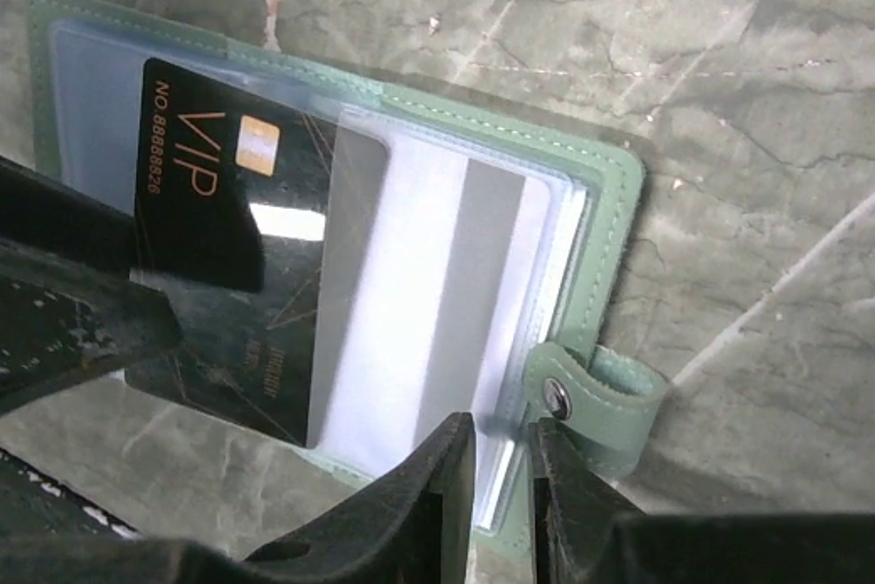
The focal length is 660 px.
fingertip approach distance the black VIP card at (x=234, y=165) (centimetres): 4.2
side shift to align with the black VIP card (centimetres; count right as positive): -6.2
